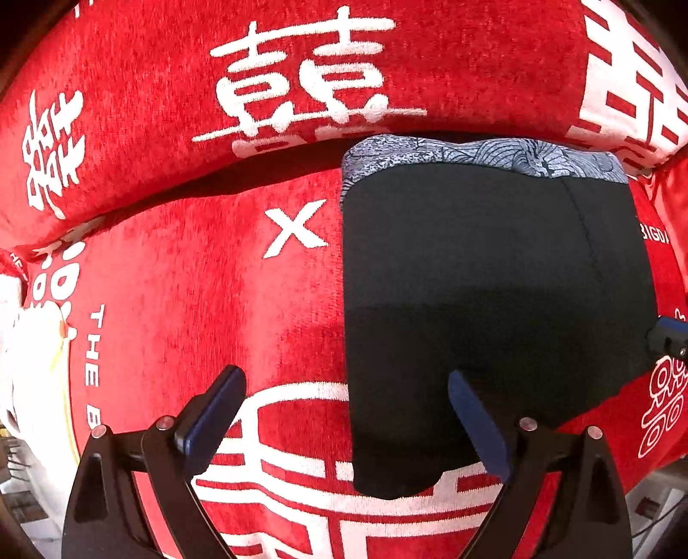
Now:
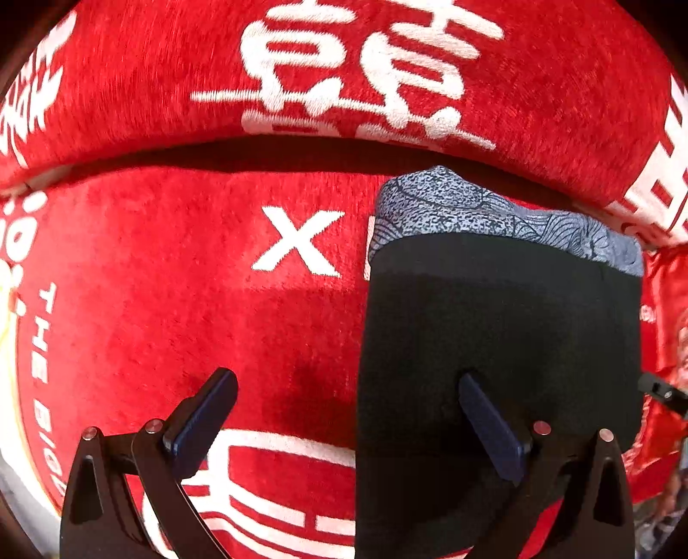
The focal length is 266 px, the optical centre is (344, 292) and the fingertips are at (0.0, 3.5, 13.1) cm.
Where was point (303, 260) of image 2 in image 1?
[299, 241]
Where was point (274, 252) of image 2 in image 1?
[278, 241]
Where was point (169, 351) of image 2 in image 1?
[203, 334]
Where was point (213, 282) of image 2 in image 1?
[234, 275]
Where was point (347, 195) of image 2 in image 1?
[326, 186]
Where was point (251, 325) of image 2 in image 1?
[266, 299]
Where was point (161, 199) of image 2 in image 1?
[186, 223]
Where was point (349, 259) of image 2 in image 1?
[333, 230]
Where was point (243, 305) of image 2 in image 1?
[259, 286]
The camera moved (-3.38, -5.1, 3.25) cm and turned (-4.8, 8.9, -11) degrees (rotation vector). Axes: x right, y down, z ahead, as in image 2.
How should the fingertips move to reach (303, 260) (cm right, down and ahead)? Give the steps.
Same point in image 1: (299, 241)
Lens distortion: small
Without the rotation = (299, 241) rotated by (4.8, -8.9, 11) degrees = (267, 203)
Shift in y = 203 − 260 = -57 px
Pixels from centre = 203 − 292 = -89 px
Depth = (focal length × move down − pixels from centre × move ahead) ÷ shift = (266 × (-5.1) − (-89) × 3.25) ÷ (-57) = (-1356.6 − (-289.25)) ÷ (-57) = -1067.35 ÷ (-57) = 18.7 cm
Right of the camera = (x − centre x) × depth ÷ focal length = (303 − 344) × 18.7 ÷ 266 = -2.9 cm
Down from the camera = (y − centre y) × depth ÷ focal length = (260 − 292) × 18.7 ÷ 266 = -2.2 cm
From the fingertips = (right, down, depth) − fingertips = (-2.9, -2.2, 18.7) − (0.0, 3.5, 13.1) = (-2.9, -5.7, 5.6) cm
Between the fingers? no
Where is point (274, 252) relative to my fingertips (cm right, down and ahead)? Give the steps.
Same point in image 1: (278, 241)
Lens distortion: small
Without the rotation = (278, 241) rotated by (4.8, -8.9, 11) degrees = (244, 198)
Shift in y = 198 − 252 = -54 px
Pixels from centre = 198 − 292 = -94 px
Depth = (focal length × move down − pixels from centre × move ahead) ÷ shift = (266 × (-5.1) − (-94) × 3.25) ÷ (-54) = (-1356.6 − (-305.5)) ÷ (-54) = -1051.1 ÷ (-54) = 19.5 cm
Right of the camera = (x − centre x) × depth ÷ focal length = (274 − 344) × 19.5 ÷ 266 = -5.1 cm
Down from the camera = (y − centre y) × depth ÷ focal length = (252 − 292) × 19.5 ÷ 266 = -2.9 cm
From the fingertips = (right, down, depth) − fingertips = (-5.1, -2.9, 19.5) − (0.0, 3.5, 13.1) = (-5.1, -6.4, 6.4) cm
Between the fingers? no
